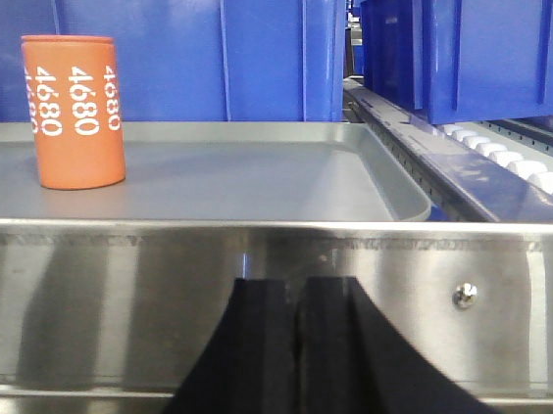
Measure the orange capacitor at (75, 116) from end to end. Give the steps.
True size ≈ 8.4 cm
Opposite edges: (67, 35), (82, 188)
Apparent size = √((82 - 67)² + (188 - 35)²) = 154 px
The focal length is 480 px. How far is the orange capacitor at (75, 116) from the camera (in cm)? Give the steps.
Depth = focal length × true size / apparent size = 480 × 8.4 / 154 = 26.2 cm
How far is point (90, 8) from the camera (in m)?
0.408
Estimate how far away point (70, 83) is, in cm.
26.1
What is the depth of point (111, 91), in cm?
27.8
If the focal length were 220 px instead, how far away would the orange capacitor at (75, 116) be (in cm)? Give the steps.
Depth = focal length × true size / apparent size = 220 × 8.4 / 154 = 12.0 cm
